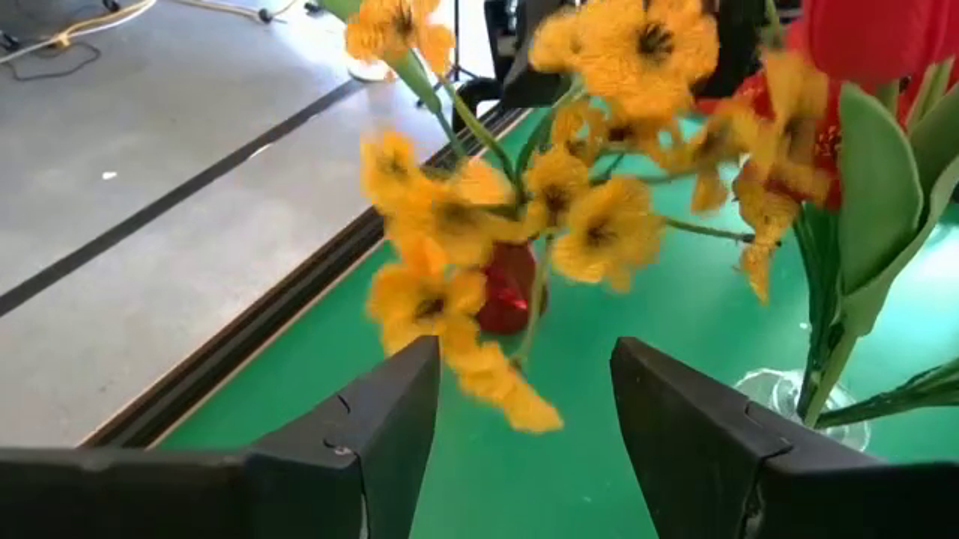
Question: how far till the fingertips are even with the small red vase
(a) 427 mm
(b) 214 mm
(c) 302 mm
Answer: b

Question: At what distance from the camera does the red tulip near (871, 39) appear?
(a) 98 mm
(b) 156 mm
Answer: a

Question: The red tulip near (871, 39), left of the hand or right of it?
(a) left
(b) right
Answer: b

Question: Gripper-frame vertical error to the red tulip near (871, 39)?
(a) down 67 mm
(b) up 67 mm
Answer: b

Question: Gripper pointing at the small red vase with under 28 mm of offset from its axis?
(a) No
(b) Yes
Answer: a

